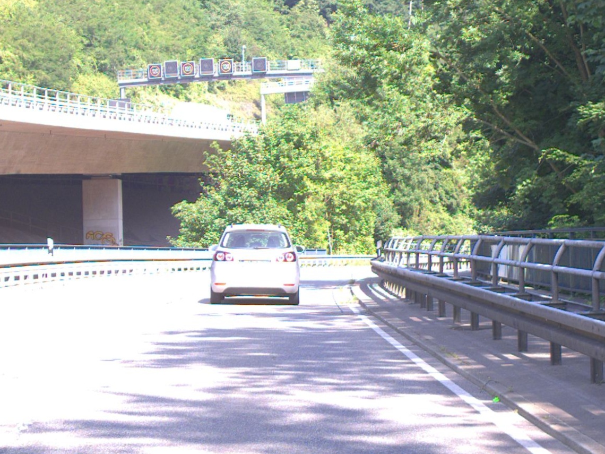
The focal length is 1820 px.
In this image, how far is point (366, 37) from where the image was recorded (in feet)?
149

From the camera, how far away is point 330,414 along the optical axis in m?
14.2

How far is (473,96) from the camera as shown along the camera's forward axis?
46275mm

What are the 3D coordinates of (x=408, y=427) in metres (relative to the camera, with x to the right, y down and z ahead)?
(0.78, 1.47, 13.44)

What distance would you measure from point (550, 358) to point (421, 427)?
5.44 metres

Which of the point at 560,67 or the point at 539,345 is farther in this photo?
the point at 560,67

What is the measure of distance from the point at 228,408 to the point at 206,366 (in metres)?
4.12

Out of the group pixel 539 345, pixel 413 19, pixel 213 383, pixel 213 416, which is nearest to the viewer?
pixel 213 416

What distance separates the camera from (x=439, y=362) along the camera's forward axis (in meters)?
19.2

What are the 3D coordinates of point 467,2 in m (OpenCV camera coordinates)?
(4.04, -5.47, 44.74)

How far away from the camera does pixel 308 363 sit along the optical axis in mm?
19195

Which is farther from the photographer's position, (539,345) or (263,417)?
(539,345)

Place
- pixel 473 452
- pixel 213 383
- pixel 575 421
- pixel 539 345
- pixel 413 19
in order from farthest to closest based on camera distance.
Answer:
pixel 413 19
pixel 539 345
pixel 213 383
pixel 575 421
pixel 473 452

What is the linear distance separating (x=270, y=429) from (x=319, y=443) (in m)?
0.76

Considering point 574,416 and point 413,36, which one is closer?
point 574,416

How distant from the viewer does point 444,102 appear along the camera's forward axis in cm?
4463

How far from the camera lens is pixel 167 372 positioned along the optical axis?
17991 millimetres

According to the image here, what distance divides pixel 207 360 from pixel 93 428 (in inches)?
256

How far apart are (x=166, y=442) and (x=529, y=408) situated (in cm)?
320

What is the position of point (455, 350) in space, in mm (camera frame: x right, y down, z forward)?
(1674, 1347, 19978)

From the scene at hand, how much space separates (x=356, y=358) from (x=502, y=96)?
1032 inches

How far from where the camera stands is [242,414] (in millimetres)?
14173

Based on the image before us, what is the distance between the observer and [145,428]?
13.3 m
